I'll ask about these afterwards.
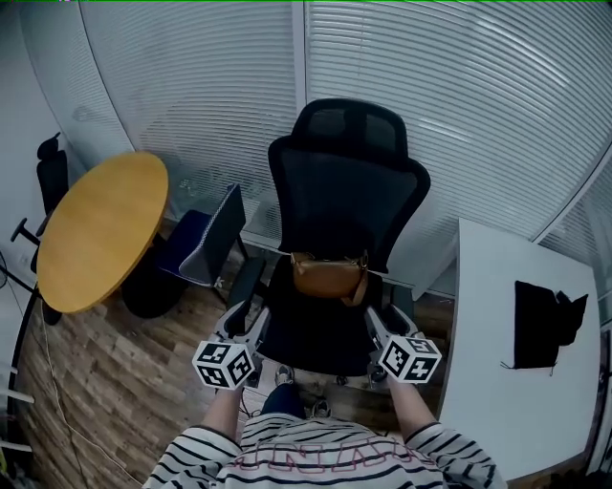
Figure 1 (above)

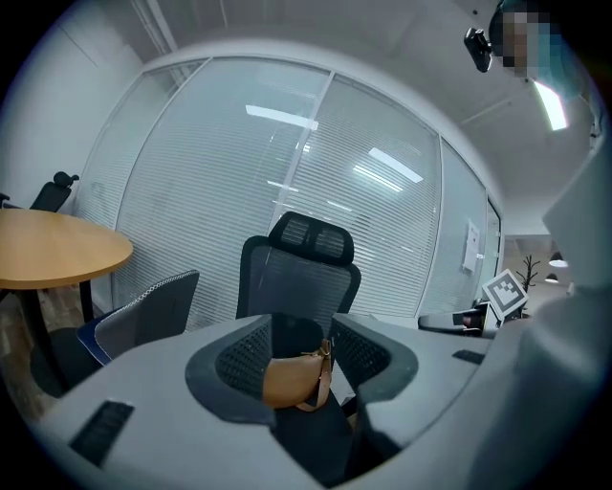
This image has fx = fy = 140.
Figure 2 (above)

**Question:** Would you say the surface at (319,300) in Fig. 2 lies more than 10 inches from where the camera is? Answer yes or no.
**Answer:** Yes.

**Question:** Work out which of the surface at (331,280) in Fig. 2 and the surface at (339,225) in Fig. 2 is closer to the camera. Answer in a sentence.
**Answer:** Between the surface at (331,280) in Fig. 2 and the surface at (339,225) in Fig. 2, the one that comes first in depth is the surface at (331,280) in Fig. 2.

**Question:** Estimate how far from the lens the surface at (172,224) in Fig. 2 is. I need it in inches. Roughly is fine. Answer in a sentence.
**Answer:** Seen from the camera, the surface at (172,224) in Fig. 2 lies at a depth of 24 inches.

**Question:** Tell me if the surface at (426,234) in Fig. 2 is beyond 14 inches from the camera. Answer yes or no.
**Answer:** Yes.

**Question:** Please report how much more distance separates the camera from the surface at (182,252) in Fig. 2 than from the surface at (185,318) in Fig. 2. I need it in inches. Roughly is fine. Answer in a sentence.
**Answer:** The surface at (182,252) in Fig. 2 sits deeper in the scene than the surface at (185,318) in Fig. 2, by 4 inches.

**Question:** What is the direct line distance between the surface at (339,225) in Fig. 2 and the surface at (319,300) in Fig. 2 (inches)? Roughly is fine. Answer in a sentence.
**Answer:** Going straight from the surface at (339,225) in Fig. 2 to the surface at (319,300) in Fig. 2 covers 15 inches.

